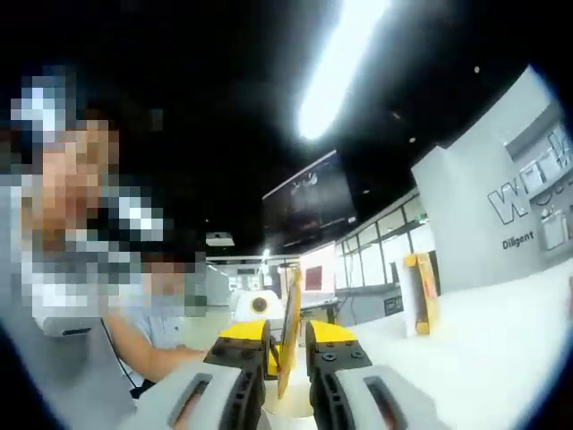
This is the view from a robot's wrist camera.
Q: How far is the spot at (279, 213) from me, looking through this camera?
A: roughly 1060 millimeters
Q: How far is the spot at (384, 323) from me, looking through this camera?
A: roughly 618 millimeters
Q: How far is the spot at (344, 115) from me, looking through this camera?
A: roughly 1892 millimeters
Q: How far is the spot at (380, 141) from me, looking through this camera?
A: roughly 2246 millimeters
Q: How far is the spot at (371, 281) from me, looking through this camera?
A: roughly 4248 millimeters
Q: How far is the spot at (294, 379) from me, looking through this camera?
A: roughly 298 millimeters
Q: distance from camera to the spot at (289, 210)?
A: roughly 998 millimeters
